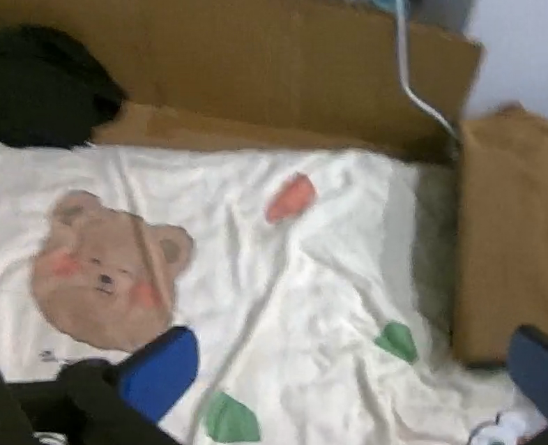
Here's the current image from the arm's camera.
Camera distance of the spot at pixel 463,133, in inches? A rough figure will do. 23 inches
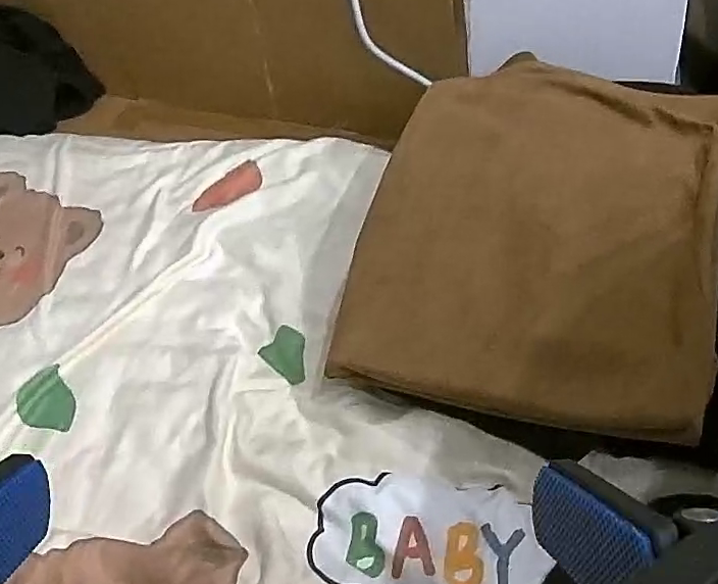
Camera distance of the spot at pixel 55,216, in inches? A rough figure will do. 30 inches
